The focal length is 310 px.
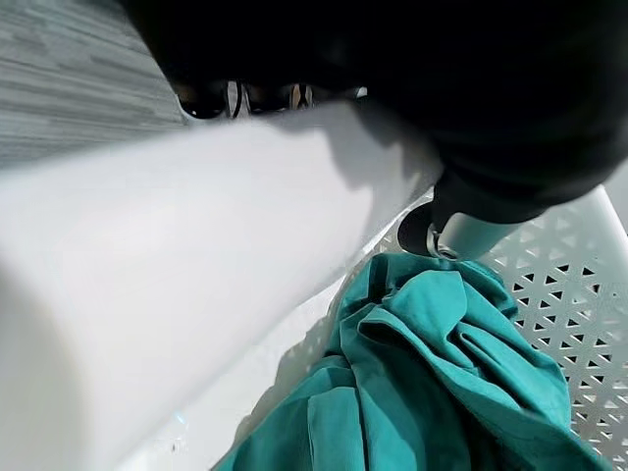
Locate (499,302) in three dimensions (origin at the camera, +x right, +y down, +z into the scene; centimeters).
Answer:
(12.1, 3.2, 20.0)

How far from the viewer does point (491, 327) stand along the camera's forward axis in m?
0.17

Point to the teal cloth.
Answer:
(422, 384)

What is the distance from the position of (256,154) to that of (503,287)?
0.21m

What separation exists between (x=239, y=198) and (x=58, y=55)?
46.87 inches

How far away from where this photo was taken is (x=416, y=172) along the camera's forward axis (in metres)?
0.07

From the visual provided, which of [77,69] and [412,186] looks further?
[77,69]

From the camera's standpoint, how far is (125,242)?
47 mm

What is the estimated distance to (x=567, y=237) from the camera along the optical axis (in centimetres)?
18.7

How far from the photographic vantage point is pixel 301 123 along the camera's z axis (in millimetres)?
62

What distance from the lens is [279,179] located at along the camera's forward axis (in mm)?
60

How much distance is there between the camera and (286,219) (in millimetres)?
62

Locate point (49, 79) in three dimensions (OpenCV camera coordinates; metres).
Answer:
(-0.698, -0.458, 0.794)

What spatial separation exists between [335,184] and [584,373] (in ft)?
0.78

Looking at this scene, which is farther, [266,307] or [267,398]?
[267,398]

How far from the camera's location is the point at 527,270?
0.667 ft

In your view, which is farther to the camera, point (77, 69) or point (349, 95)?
point (77, 69)

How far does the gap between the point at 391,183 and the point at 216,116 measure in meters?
0.06
